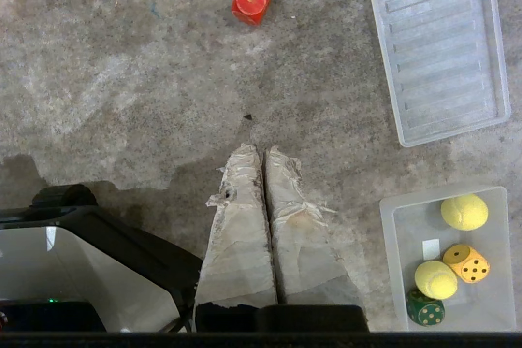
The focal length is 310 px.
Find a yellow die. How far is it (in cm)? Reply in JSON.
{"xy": [463, 259], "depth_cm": 53.2}
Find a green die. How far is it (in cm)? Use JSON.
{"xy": [424, 307], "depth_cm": 55.1}
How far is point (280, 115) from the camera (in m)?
0.546
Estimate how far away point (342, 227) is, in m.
0.581
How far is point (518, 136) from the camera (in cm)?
52.8
